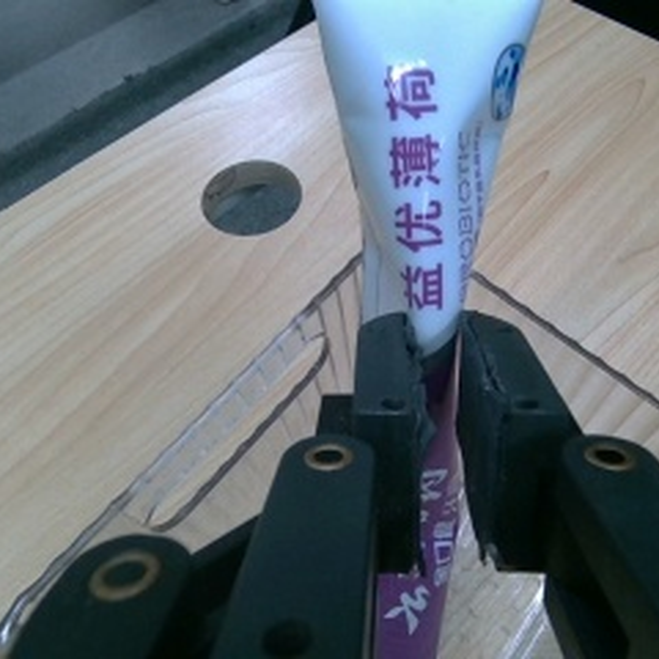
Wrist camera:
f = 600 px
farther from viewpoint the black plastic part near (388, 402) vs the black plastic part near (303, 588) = the black plastic part near (388, 402)
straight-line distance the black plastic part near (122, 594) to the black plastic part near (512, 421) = 2 in
